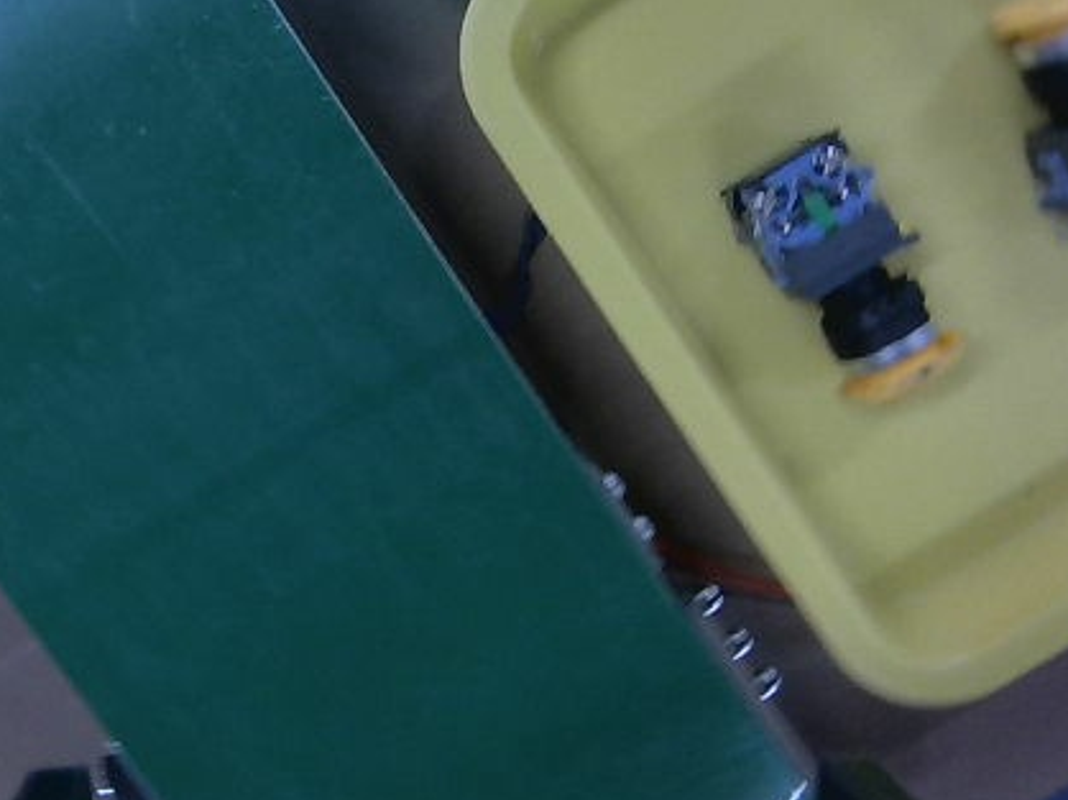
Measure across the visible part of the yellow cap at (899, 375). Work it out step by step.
Real size ≈ 3.3 cm
Edges: (854, 397), (962, 346)
Size in pixels = sqrt((962 - 854)^2 + (397 - 346)^2) = 119 px
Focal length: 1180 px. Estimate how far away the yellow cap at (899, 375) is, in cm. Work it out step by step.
Distance from the camera = focal length * real size / size in pixels = 1180 * 3.3 / 119 = 32.7 cm
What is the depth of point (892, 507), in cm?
37.7
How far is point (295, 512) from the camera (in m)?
0.314
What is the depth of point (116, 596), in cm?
31.8
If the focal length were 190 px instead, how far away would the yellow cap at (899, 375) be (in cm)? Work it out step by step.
Distance from the camera = focal length * real size / size in pixels = 190 * 3.3 / 119 = 5.3 cm
